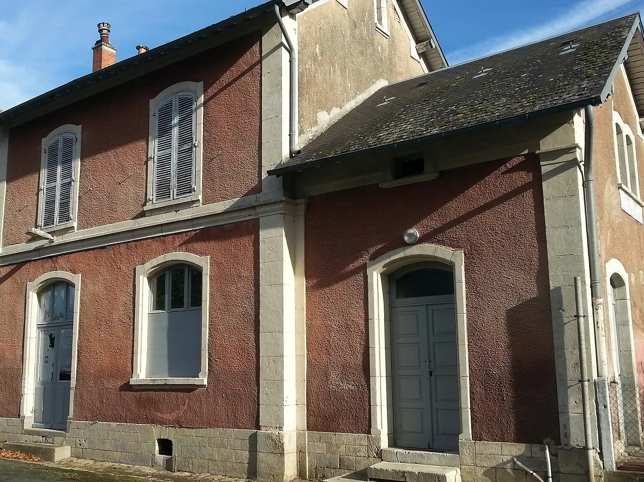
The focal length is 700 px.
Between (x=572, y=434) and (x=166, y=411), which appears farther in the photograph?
(x=166, y=411)

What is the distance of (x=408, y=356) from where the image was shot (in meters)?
9.24

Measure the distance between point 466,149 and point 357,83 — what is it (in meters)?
3.99

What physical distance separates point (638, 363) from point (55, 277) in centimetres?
985

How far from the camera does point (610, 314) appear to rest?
28.0 ft

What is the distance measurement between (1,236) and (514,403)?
1069 centimetres

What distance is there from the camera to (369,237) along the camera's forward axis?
938 centimetres

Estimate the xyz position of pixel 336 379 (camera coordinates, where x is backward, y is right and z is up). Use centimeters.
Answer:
(-941, 19, -187)

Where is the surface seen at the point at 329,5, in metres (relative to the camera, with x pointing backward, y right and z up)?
(-11.59, 0.11, 3.90)

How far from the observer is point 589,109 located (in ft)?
25.6

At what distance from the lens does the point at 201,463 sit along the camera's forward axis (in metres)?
10.1

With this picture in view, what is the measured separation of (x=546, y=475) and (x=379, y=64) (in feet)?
26.4

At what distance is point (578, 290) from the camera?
7684mm

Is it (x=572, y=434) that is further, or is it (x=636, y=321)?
(x=636, y=321)

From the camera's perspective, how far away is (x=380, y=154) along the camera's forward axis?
9350 mm

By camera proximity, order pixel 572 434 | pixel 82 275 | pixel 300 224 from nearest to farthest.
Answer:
1. pixel 572 434
2. pixel 300 224
3. pixel 82 275

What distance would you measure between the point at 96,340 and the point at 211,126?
13.7 ft

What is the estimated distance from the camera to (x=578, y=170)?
7.97 metres

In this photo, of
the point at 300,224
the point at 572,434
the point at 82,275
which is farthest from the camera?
the point at 82,275

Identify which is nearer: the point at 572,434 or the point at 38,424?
the point at 572,434

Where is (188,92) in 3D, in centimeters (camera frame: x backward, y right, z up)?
(-1137, -219, 243)

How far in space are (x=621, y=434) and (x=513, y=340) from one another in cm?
170

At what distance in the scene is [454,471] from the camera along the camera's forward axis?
26.4 feet
